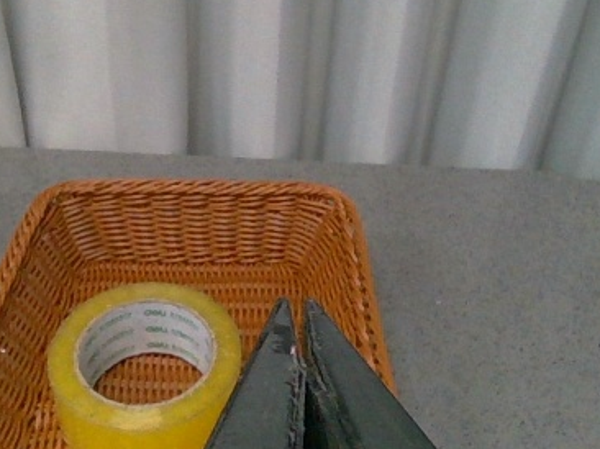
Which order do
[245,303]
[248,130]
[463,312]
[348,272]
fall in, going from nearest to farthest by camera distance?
[348,272], [245,303], [463,312], [248,130]

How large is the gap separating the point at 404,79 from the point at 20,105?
39.7 centimetres

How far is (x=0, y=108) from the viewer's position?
2.094ft

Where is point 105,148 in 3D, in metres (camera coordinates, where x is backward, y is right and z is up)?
(-0.679, -0.208, 0.082)

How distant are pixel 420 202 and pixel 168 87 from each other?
0.273 meters

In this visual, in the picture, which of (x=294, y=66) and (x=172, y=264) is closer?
(x=172, y=264)

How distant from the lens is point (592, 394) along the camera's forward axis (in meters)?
0.465

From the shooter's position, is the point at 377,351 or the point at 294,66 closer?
the point at 377,351

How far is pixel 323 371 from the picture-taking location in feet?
0.273

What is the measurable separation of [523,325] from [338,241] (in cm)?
15.5

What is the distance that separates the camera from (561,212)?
647mm

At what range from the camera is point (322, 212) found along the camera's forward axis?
50.8 centimetres

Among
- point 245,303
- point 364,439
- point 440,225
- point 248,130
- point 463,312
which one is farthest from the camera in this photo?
point 248,130

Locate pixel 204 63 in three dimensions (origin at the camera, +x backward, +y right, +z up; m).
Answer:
(-0.648, -0.097, 0.164)

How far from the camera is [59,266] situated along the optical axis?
477 mm

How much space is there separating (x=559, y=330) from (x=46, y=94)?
515 millimetres

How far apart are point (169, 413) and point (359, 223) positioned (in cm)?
20.3

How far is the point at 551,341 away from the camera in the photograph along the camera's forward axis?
50.2 cm

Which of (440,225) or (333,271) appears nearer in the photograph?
(333,271)

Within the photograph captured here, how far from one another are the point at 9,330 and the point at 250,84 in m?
0.350

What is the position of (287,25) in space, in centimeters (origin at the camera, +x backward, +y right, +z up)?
(-61.1, -1.2, 19.0)

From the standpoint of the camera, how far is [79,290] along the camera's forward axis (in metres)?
0.484

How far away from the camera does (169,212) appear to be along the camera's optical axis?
506 mm
